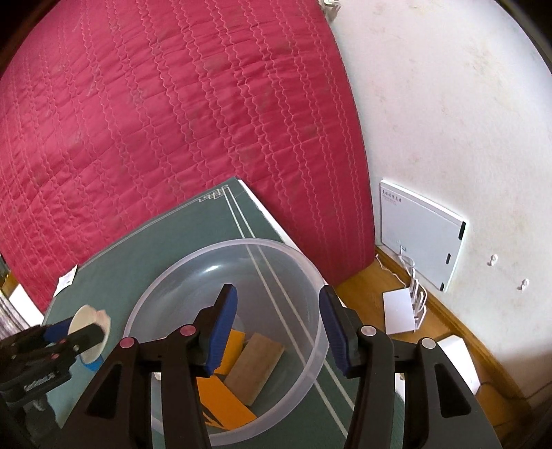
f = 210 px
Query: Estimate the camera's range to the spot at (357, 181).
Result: 78.3 cm, roughly.
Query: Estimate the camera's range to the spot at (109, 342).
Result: 21.1 cm, roughly.
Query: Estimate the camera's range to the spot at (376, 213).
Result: 88.7 cm, roughly.
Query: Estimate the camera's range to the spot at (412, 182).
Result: 61.4 cm, roughly.
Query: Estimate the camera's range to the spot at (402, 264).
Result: 84.4 cm, roughly.
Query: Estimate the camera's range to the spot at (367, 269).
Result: 104.2 cm, roughly.
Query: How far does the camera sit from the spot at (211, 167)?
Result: I'd say 58.3 cm.
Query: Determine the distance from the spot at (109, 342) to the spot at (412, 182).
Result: roughly 88.9 cm
